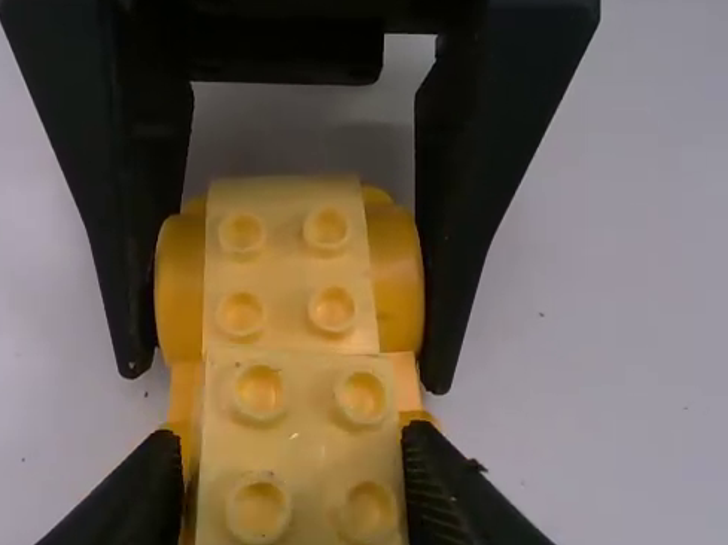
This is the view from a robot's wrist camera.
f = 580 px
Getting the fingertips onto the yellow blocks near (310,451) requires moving 0.3 cm right, 0.3 cm up and 0.1 cm back.
